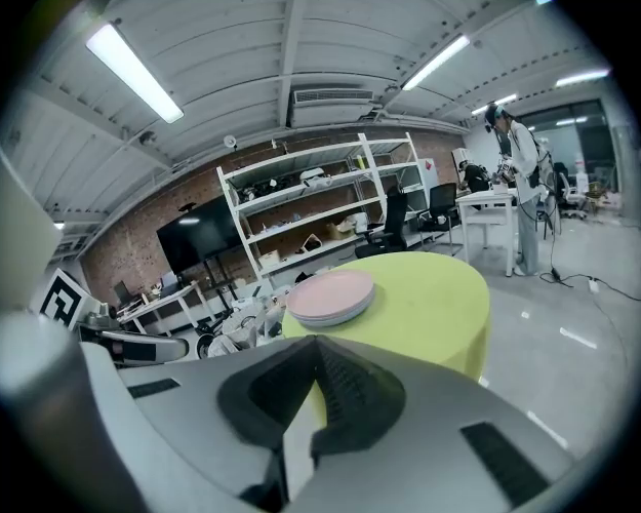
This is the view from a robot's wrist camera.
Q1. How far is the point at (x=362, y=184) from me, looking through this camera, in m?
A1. ~2.627 metres

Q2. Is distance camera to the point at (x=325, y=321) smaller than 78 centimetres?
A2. Yes

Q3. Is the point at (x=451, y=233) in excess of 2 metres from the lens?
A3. Yes

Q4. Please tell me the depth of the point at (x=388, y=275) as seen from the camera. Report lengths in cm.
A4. ~50.2 centimetres

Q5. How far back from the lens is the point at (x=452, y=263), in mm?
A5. ~417 millimetres

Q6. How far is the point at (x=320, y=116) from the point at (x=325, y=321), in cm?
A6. ~289.9 centimetres

